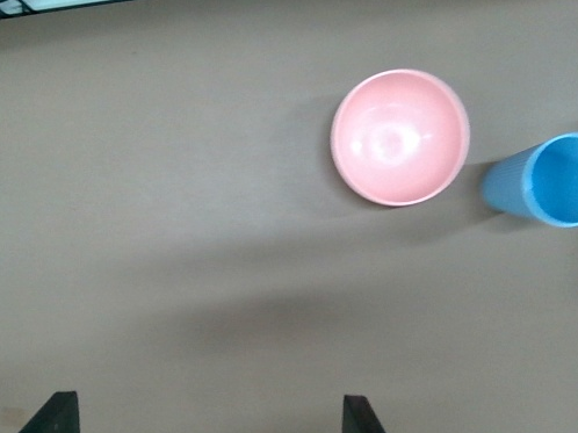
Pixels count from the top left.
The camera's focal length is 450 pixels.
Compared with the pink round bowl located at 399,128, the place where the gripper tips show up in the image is lower.
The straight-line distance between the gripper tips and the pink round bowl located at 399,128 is 0.41 metres.
